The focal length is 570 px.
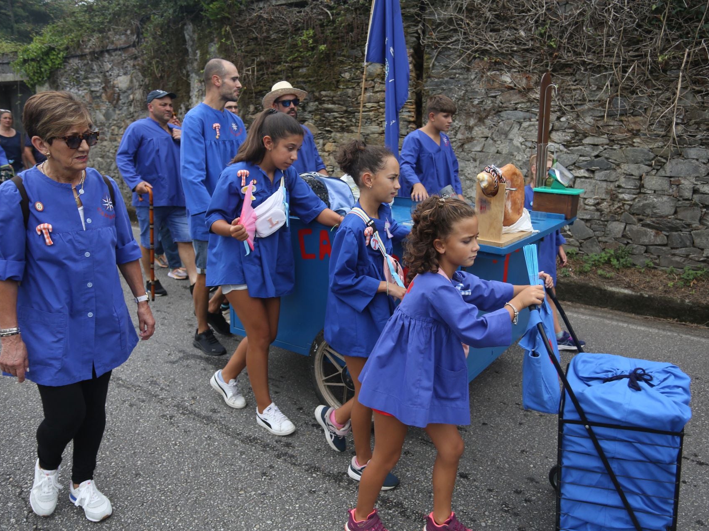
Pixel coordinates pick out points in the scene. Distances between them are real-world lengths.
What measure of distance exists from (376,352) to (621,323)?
3.84 m

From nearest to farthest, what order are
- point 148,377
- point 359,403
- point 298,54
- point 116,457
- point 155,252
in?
point 359,403
point 116,457
point 148,377
point 155,252
point 298,54

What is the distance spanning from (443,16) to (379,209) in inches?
205

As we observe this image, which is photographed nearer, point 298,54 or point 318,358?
point 318,358

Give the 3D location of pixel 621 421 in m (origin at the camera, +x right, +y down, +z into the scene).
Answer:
(0.96, 0.56, 2.02)

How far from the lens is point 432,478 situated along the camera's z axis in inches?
109

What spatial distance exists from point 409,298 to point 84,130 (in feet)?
4.79

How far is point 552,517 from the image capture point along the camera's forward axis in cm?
258

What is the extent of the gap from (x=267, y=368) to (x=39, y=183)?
64.8 inches

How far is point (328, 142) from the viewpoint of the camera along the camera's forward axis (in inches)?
338

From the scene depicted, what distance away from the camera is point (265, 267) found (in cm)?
318

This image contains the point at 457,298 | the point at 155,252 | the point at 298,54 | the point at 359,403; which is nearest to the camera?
the point at 457,298

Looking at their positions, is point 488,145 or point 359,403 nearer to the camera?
point 359,403

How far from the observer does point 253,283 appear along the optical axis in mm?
3159

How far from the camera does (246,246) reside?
10.3ft

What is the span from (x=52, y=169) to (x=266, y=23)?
7405 millimetres

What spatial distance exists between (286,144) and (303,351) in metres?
1.35

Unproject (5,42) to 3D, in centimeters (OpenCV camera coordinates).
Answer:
(-1103, -707, 1813)

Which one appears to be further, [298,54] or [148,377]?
[298,54]

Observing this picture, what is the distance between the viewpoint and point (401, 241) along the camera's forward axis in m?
2.99

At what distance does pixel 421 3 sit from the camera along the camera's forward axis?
287 inches

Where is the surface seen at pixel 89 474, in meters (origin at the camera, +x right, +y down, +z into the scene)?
(-1.23, 0.97, 2.65)

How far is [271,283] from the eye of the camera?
320 cm
